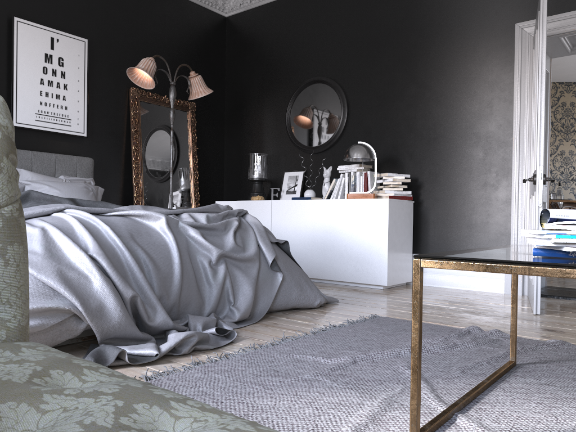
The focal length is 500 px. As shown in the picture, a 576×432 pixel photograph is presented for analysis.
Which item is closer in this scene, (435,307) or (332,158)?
(435,307)

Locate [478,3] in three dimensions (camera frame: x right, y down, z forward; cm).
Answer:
(187, -218, 489)

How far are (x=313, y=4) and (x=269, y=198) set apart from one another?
2.46 metres

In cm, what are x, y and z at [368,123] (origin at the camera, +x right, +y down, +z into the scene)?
(91, -116, 565)

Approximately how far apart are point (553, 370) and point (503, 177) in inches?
113

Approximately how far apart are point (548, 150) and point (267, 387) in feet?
14.6

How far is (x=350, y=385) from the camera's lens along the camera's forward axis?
199cm

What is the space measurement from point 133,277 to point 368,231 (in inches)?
110

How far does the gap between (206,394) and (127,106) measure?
476cm

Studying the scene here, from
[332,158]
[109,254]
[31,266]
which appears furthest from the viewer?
[332,158]

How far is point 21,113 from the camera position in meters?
4.88

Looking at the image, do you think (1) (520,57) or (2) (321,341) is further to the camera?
(1) (520,57)

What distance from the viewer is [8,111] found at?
1.09 metres

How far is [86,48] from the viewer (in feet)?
17.7

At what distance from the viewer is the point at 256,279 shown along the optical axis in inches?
131

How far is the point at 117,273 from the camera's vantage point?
97.5 inches

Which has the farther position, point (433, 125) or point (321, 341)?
point (433, 125)

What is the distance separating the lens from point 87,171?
5307 millimetres

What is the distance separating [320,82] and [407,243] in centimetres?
226

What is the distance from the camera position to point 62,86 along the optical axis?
17.0ft

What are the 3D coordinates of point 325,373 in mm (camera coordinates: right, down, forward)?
(159, 628, 2127)

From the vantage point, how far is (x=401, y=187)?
5075mm

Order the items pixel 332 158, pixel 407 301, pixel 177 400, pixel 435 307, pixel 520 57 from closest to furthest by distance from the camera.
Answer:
pixel 177 400, pixel 435 307, pixel 407 301, pixel 520 57, pixel 332 158
